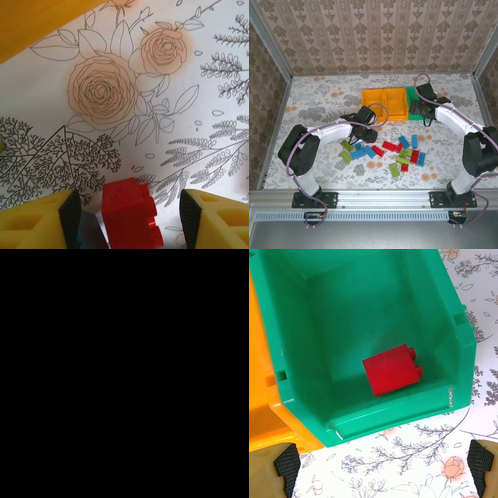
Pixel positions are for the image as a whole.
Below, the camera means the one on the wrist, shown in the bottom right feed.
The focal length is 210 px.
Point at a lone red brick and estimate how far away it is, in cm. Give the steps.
Location: (391, 370)
Edge pixels: (368, 379), (413, 361)
Size in pixels = √((413 − 368)² + (379 − 361)²) = 48 px
Actual size ≈ 3.9 cm
Distance = focal length × actual size ÷ size in pixels = 210 × 3.9 ÷ 48 = 17.1 cm
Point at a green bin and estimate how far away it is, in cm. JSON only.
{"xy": [460, 350], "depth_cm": 12.3}
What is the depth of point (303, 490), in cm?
20.2
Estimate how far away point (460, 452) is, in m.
0.19
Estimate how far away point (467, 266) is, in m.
0.20
